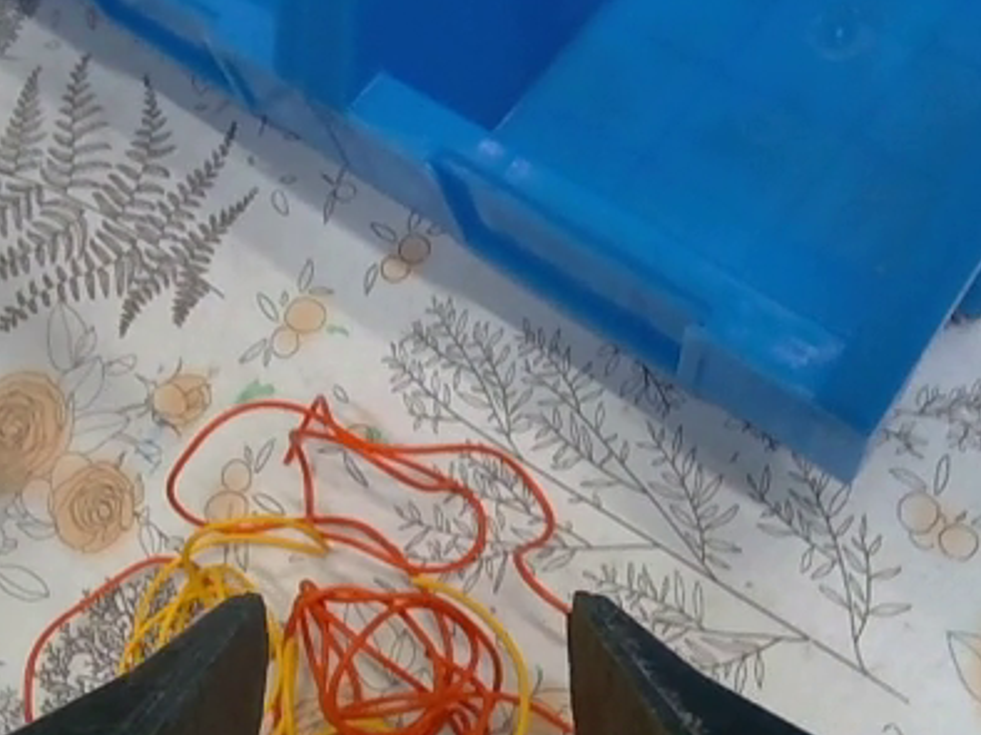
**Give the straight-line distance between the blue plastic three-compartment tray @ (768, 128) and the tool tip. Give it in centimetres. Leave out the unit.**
18.7

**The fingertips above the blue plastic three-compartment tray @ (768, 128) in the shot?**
no

